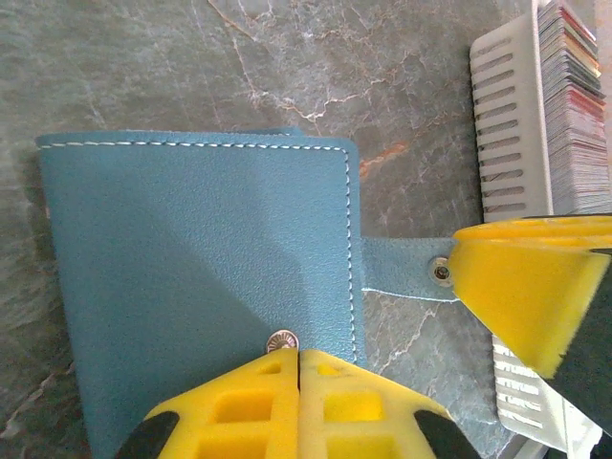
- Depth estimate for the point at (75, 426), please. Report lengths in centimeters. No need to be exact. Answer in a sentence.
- The distance between the lens and the point at (75, 426) is 9cm.
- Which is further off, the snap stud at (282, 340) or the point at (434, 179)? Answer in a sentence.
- Out of the snap stud at (282, 340) and the point at (434, 179), the one further from the camera is the point at (434, 179).
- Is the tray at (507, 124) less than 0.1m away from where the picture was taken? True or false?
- False.
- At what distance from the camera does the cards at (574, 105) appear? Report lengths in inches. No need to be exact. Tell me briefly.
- The camera is separated from the cards at (574, 105) by 8in.
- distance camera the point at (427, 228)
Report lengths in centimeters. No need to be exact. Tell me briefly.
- The point at (427, 228) appears at a camera distance of 19cm.
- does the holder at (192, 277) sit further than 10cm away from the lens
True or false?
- False.
